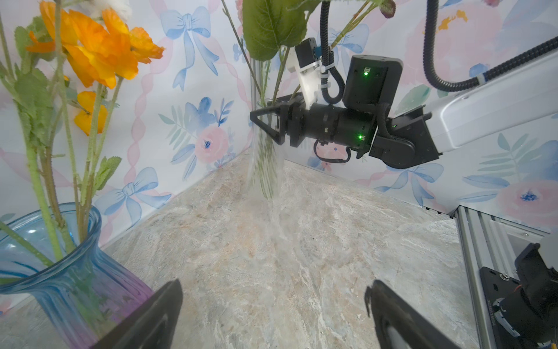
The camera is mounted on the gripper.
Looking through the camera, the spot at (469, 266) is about 43.2cm away.
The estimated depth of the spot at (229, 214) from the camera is 53.1cm.
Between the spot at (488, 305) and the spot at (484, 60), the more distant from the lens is the spot at (484, 60).
